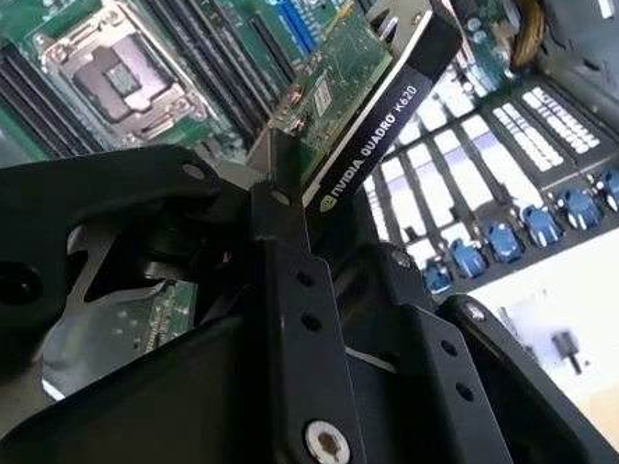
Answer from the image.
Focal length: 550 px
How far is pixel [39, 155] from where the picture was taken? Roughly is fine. 38 centimetres
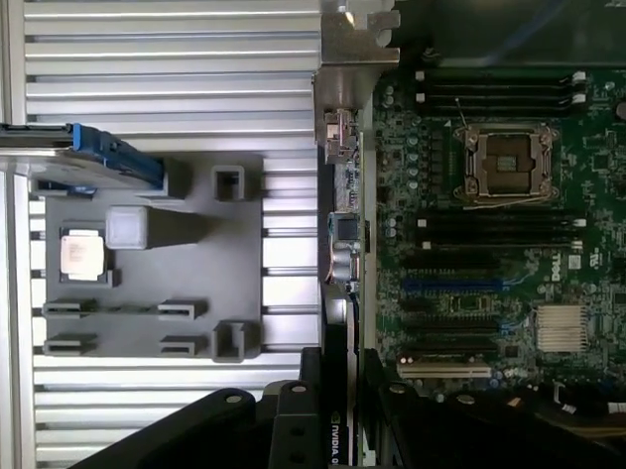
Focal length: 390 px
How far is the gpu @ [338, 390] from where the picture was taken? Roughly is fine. 14 centimetres
